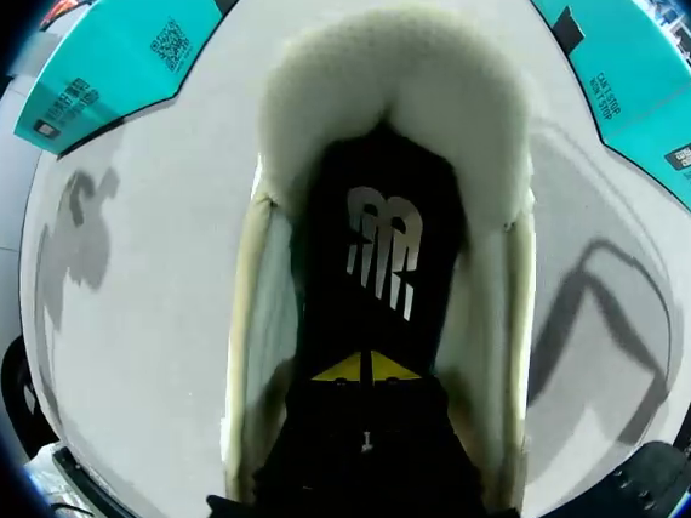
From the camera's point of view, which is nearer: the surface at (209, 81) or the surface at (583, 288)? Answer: The surface at (583, 288) is closer to the camera.
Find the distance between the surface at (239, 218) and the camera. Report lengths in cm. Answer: It's about 14.9 centimeters away.
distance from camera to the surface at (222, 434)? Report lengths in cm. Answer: It's about 13.7 centimeters away.
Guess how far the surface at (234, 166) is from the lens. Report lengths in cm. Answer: It's roughly 15.3 centimeters from the lens.
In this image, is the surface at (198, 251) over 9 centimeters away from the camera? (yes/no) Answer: Yes
